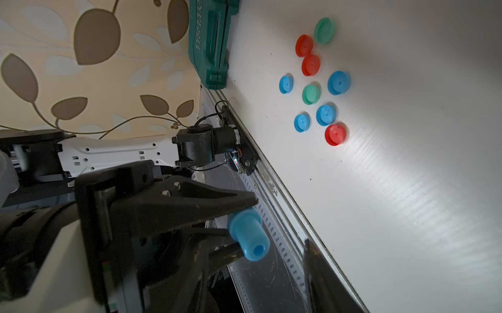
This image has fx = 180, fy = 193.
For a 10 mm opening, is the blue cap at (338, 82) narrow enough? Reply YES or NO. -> NO
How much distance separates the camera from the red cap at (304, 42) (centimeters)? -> Around 24 cm
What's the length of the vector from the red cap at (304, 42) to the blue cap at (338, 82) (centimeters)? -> Around 7 cm
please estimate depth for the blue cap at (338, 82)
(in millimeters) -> Around 209 mm
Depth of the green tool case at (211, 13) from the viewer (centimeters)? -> Around 37 cm
